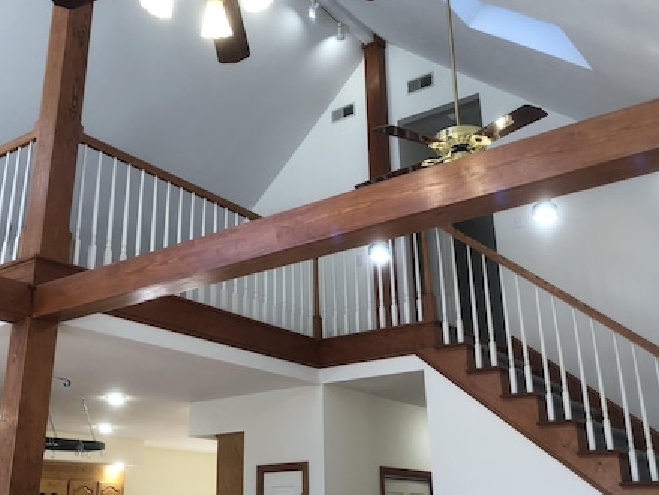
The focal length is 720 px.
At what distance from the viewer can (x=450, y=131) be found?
4823mm

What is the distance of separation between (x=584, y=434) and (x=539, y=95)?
127 inches

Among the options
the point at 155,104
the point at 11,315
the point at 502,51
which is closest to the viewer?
the point at 11,315

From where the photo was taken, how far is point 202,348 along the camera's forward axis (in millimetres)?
5308

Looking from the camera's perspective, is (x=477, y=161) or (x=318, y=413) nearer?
(x=477, y=161)

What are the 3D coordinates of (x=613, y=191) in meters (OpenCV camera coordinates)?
(2.61, -0.52, 6.73)

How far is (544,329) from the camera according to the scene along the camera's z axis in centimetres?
675

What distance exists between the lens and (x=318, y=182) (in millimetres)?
8742

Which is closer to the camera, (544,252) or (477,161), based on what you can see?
(477,161)

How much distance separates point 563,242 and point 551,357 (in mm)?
1087

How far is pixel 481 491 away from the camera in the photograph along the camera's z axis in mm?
5141

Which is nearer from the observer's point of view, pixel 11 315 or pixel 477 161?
pixel 477 161

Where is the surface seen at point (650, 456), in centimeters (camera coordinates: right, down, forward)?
(193, 126, 445)

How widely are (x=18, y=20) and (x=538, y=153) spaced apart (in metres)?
5.07

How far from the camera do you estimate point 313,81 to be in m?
8.51

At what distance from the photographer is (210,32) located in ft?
10.4

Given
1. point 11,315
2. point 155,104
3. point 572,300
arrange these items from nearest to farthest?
1. point 11,315
2. point 572,300
3. point 155,104

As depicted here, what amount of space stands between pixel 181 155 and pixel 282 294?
2.49 meters

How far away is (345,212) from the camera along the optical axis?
10.0 ft

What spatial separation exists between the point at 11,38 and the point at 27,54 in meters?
0.21

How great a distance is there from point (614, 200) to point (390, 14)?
110 inches

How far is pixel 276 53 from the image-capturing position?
7.96m

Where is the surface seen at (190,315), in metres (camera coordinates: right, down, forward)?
(-1.00, 0.49, 5.21)
